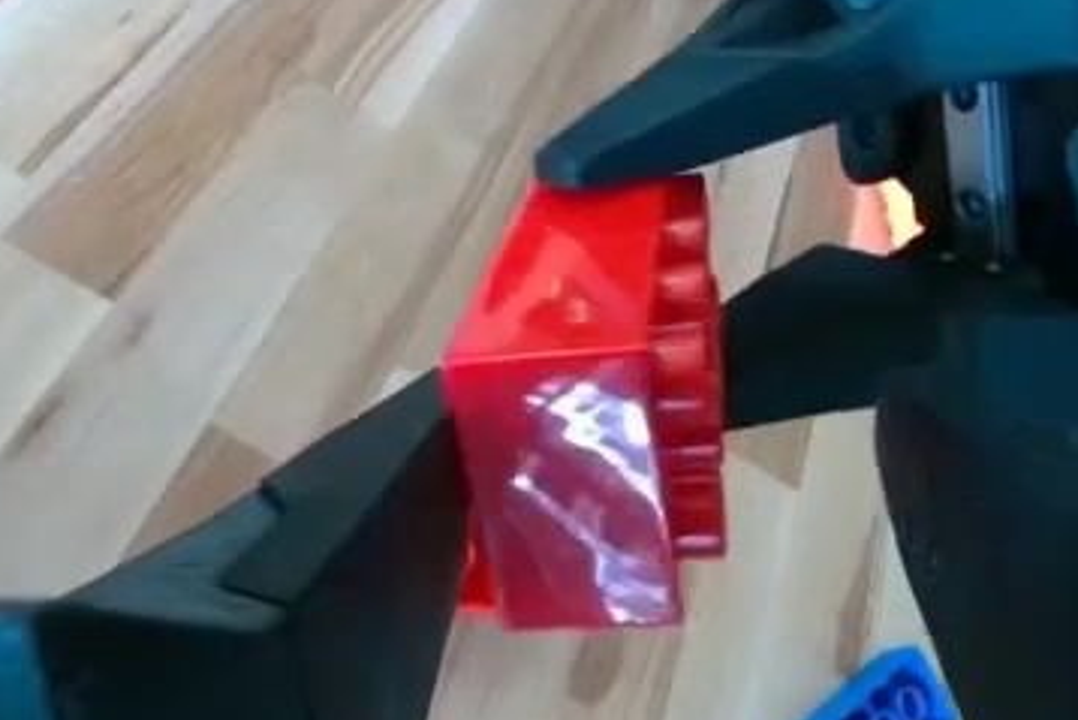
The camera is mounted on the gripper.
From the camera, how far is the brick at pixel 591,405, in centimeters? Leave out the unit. 9.5
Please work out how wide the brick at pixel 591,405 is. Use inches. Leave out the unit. 1.1
